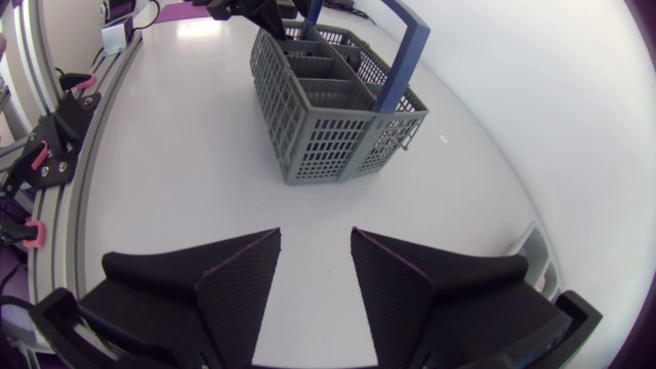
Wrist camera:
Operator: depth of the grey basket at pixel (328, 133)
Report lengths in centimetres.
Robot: 21.2 centimetres
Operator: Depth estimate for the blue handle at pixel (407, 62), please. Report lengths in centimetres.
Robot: 16.4 centimetres
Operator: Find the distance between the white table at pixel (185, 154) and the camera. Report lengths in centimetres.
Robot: 25.6 centimetres
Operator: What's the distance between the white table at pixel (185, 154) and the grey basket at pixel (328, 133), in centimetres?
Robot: 18.1 centimetres
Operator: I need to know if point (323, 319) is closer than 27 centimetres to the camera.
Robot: yes
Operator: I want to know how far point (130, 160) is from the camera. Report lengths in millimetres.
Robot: 226 millimetres
